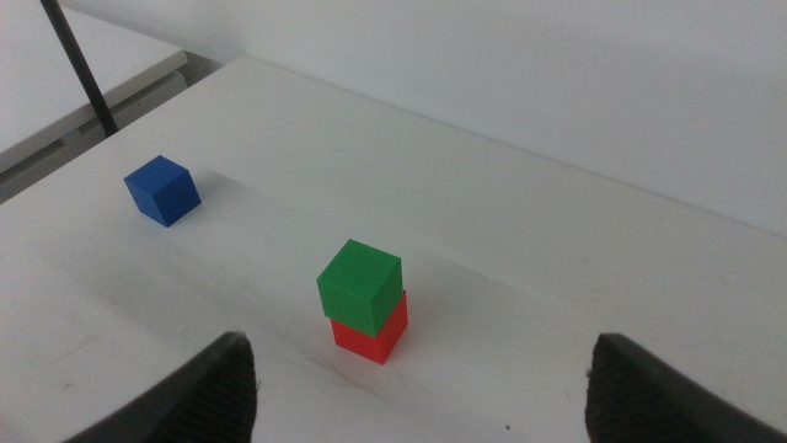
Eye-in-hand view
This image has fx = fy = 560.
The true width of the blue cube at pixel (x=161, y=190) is 7cm.
